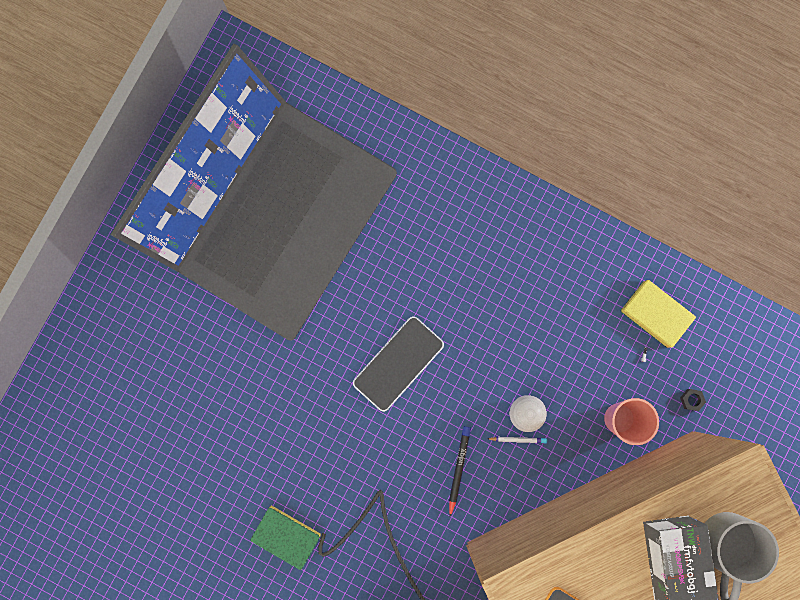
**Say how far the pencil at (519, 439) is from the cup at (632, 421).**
That's roughly 0.18 m.

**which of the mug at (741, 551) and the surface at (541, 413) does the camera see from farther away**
The surface at (541, 413), it's more distant.

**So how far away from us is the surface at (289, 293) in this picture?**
Depth: 1.59 m.

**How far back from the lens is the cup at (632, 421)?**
That's 1.58 m.

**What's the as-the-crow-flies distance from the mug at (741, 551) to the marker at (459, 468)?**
~0.45 m

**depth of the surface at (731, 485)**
Roughly 1.28 m.

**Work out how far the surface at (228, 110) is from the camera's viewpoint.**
Close to 1.48 m.

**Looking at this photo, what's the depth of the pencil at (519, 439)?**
The pencil at (519, 439) sits about 1.57 m away.

